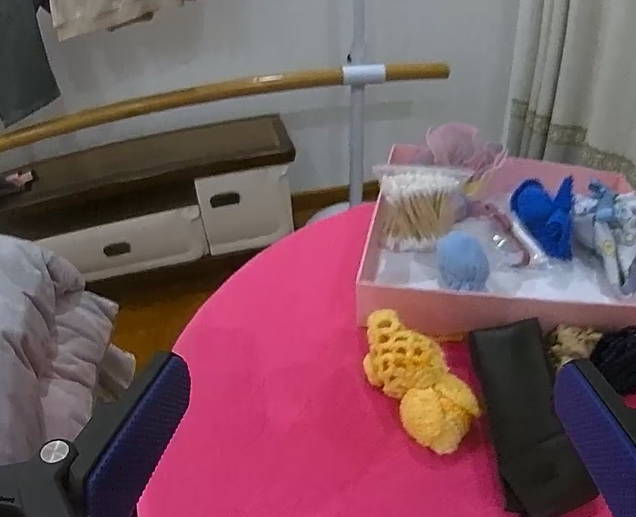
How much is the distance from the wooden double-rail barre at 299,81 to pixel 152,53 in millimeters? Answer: 581 mm
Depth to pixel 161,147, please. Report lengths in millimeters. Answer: 1375 mm
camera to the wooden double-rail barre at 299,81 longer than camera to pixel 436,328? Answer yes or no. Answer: yes
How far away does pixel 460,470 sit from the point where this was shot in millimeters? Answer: 243 mm
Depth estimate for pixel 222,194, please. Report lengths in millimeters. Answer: 1334 mm
